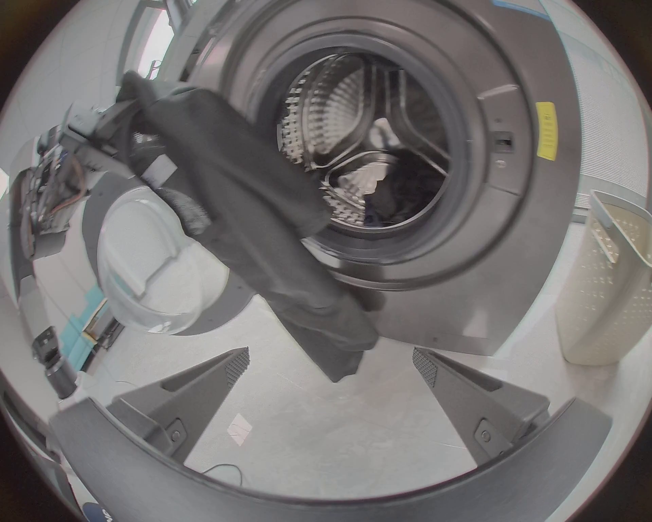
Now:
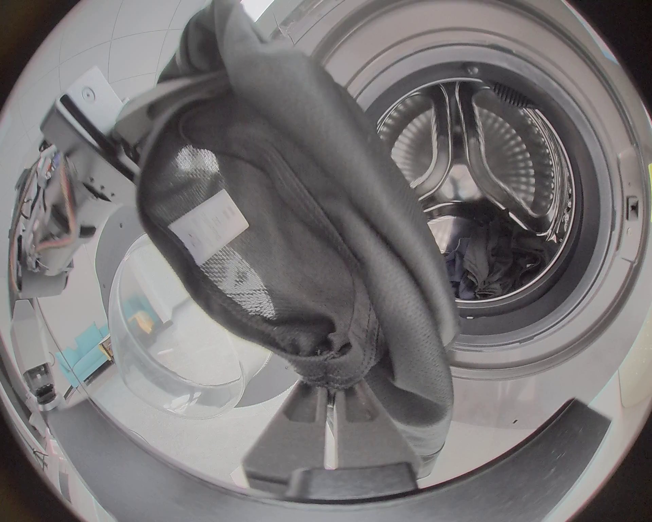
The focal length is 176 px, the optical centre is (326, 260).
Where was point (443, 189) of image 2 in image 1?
[371, 139]
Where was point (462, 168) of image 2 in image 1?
[384, 121]
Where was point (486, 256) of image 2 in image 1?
[392, 194]
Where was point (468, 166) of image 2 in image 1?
[388, 119]
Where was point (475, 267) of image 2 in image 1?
[380, 203]
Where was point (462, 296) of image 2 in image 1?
[375, 227]
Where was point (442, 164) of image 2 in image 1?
[366, 117]
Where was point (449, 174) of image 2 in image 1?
[374, 126]
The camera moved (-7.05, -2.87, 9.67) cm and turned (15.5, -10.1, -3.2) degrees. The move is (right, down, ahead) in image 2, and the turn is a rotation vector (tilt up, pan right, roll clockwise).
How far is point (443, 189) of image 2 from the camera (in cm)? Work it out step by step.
In image 1: (371, 139)
Lens distortion: too large to triangulate
Estimated depth ≈ 34.3 cm
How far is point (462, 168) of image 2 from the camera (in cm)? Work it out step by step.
In image 1: (384, 121)
Lens distortion: too large to triangulate
Estimated depth ≈ 29.3 cm
